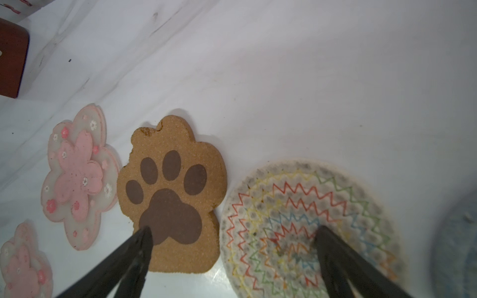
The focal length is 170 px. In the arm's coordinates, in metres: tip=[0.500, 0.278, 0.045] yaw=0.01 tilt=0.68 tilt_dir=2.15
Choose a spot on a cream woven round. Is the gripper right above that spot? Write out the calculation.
Cream woven round: pixel (304, 221)
Going straight down, the gripper lands at: (244, 220)
Gap right in the picture ≈ 0.039 m
Gap up in the picture ≈ 0.005 m
Picture right, in the arm's axes = (cos(yaw), sin(yaw)) = (cos(0.01), sin(0.01)) = (1.000, 0.010)
Picture up, in the arm's axes = (-sin(yaw), cos(yaw)) = (-0.010, 1.000)
Move = gap right × picture right + gap up × picture up = 0.039 × (1.000, 0.010) + 0.005 × (-0.010, 1.000) = (0.039, 0.005) m
Target = tip + move = (0.500, 0.278) + (0.039, 0.005) = (0.539, 0.283) m
Distance to move = √(0.039² + 0.005²) = 0.039 m
Lined up (within 0.02 m)? 0.039 ≥ 0.02, so no
